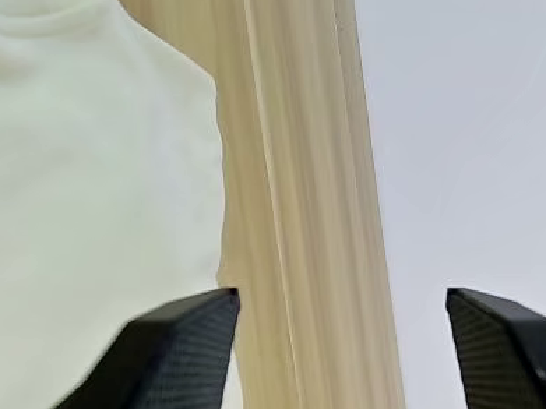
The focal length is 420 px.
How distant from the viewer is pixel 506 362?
0.207ft

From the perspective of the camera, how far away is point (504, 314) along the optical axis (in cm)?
6.9

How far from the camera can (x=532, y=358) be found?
0.058 meters

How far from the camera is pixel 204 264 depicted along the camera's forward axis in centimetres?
27.3

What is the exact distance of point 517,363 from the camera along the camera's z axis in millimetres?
60

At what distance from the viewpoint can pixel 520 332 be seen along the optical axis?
2.50 inches

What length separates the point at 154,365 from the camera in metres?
0.063
